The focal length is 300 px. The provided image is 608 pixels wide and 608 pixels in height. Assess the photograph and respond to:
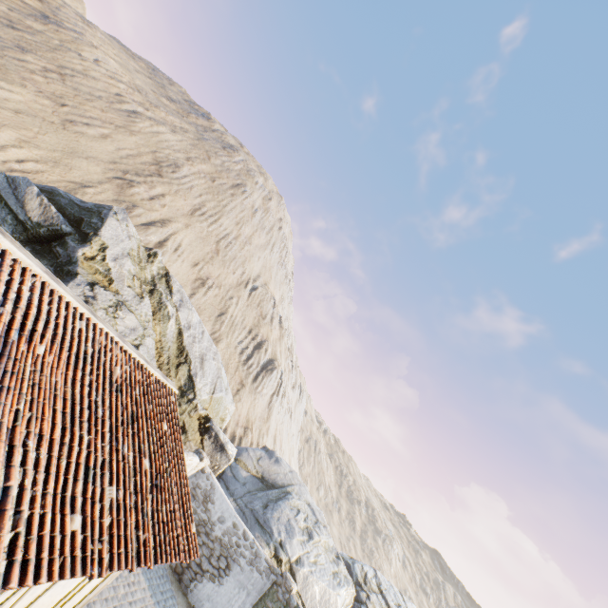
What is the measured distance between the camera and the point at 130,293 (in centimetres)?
1394

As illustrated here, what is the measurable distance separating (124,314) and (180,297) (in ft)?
14.3

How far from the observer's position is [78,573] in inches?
144

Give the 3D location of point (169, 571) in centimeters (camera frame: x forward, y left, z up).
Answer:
(1178, 521, -1036)

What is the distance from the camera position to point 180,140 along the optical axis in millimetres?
50312

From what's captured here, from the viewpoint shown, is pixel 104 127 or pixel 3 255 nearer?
pixel 3 255

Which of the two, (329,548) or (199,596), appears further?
(329,548)

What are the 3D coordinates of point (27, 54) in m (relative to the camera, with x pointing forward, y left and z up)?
(31.62, 28.81, 25.94)

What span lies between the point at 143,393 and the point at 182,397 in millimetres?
8175

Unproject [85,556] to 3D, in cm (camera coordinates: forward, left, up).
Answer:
(388, 279, -322)

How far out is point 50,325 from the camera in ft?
15.9

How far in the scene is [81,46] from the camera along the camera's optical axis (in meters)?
40.6

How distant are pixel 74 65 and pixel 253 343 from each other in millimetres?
41508

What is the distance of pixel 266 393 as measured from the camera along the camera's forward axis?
42438 mm

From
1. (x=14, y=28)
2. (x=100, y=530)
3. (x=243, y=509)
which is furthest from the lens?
(x=14, y=28)

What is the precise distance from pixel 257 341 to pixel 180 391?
32.2 meters

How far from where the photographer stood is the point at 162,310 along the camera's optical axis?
15.8 metres

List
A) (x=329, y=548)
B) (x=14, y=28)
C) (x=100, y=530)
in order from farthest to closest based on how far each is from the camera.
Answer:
(x=14, y=28) > (x=329, y=548) > (x=100, y=530)

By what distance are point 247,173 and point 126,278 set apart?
60457mm

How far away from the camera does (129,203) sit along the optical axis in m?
32.9

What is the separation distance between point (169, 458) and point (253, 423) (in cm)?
3208

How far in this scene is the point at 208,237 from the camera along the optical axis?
46062 mm

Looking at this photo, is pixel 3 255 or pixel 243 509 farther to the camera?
pixel 243 509
